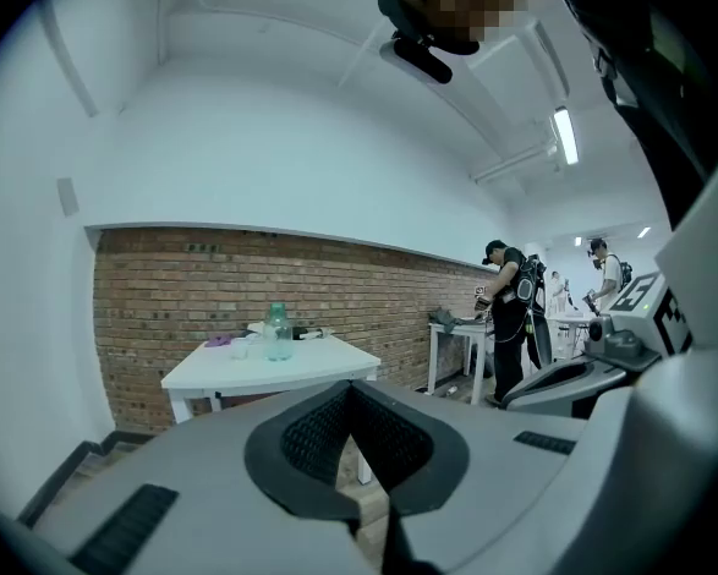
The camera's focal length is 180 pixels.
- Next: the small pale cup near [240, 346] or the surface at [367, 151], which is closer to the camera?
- the small pale cup near [240, 346]
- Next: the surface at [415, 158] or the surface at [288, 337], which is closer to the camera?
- the surface at [288, 337]
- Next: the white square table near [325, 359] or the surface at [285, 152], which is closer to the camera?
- the white square table near [325, 359]
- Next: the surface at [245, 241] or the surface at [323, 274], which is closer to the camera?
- the surface at [245, 241]
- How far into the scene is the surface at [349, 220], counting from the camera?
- 1.257 m
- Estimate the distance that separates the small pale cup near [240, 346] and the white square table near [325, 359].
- 0.373 m
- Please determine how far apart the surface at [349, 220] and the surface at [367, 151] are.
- 0.718 m
